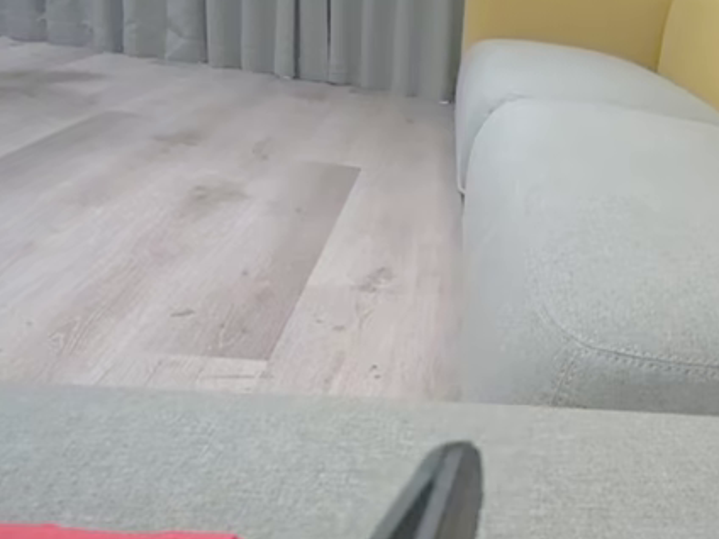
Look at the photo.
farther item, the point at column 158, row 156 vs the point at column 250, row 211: the point at column 158, row 156
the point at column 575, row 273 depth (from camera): 0.65 meters
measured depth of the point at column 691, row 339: 0.55 meters
